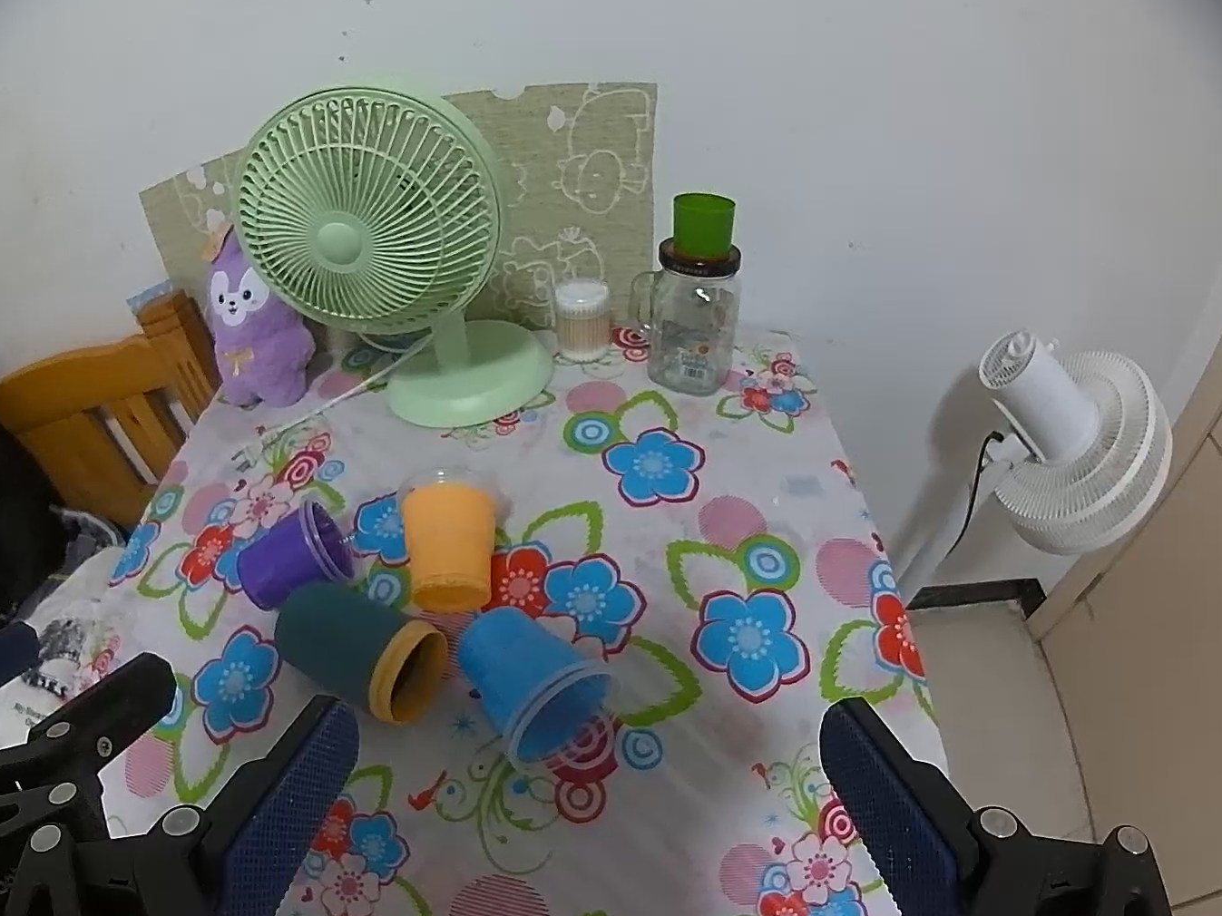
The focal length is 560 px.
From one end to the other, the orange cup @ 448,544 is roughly 3.6 inches.
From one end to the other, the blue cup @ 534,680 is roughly 3.5 inches.
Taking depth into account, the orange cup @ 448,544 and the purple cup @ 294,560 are 4.4 inches apart.
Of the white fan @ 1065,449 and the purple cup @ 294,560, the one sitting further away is the white fan.
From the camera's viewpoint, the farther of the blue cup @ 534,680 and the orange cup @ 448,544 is the orange cup.
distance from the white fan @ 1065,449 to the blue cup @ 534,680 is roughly 26.1 inches
